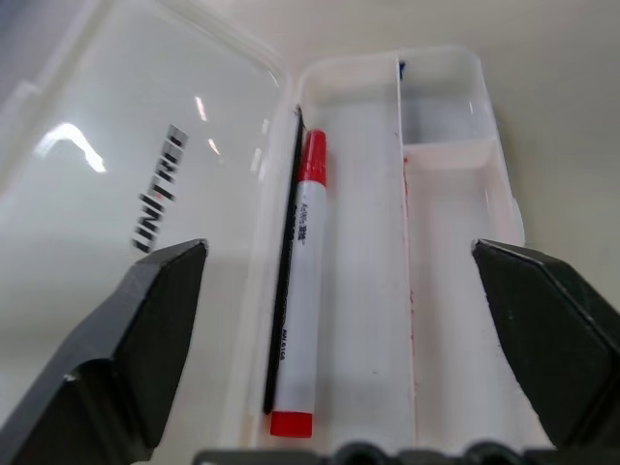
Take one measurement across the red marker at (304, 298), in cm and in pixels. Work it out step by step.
True size ≈ 12.5 cm
Endpoints: (290, 436), (323, 131)
Apparent size = √((323 - 290)² + (436 - 131)²) = 307 px
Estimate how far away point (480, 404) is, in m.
0.120
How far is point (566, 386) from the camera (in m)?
0.068
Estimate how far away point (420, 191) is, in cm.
16.2
